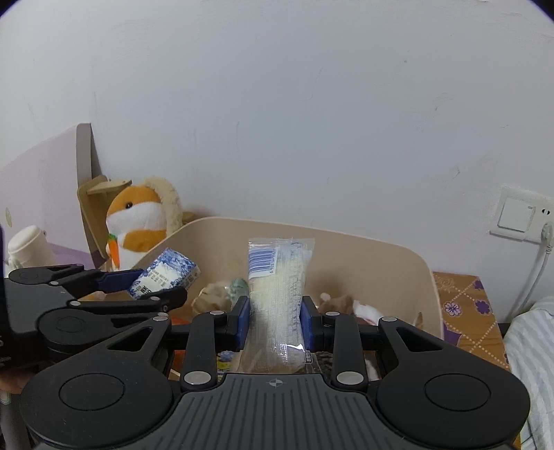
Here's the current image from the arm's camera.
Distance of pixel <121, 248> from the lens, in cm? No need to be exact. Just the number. 31
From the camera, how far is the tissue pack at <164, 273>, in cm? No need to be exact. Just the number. 22
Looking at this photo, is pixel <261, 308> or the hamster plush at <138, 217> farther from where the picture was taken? hamster plush at <138, 217>
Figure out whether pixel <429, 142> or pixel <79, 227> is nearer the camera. pixel <429, 142>
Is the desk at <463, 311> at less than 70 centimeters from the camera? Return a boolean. True
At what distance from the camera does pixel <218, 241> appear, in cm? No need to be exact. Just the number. 35
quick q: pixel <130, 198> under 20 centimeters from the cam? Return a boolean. False
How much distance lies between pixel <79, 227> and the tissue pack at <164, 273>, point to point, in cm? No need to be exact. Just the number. 43
